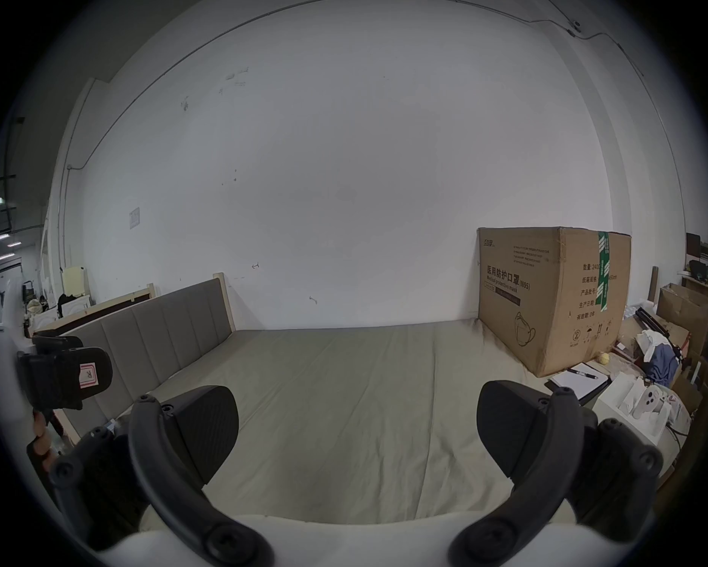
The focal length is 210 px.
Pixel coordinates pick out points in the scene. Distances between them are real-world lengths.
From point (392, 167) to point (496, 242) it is 636 mm.
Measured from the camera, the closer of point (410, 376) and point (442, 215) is point (410, 376).
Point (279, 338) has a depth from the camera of 1092 mm.
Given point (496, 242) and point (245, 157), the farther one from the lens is point (245, 157).
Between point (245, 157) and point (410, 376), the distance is 1436 mm.
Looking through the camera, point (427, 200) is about 1015 mm away.
